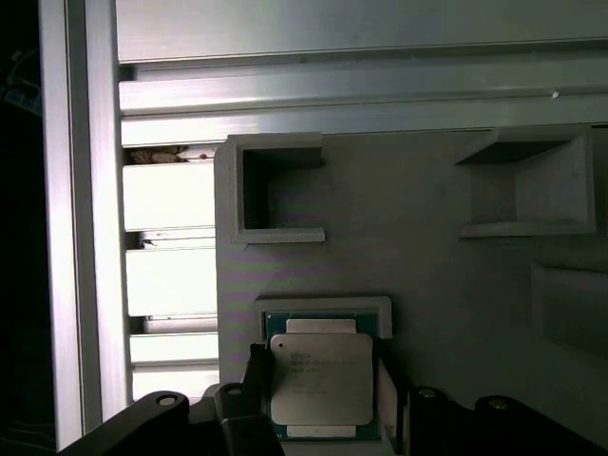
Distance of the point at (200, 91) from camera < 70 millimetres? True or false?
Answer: false
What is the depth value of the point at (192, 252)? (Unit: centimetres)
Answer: 17.5 centimetres
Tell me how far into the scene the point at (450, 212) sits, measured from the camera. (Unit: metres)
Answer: 0.166 metres
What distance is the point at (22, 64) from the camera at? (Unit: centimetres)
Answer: 104.0 centimetres
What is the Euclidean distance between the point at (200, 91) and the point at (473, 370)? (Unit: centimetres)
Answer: 17.8 centimetres
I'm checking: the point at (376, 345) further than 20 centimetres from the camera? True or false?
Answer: false
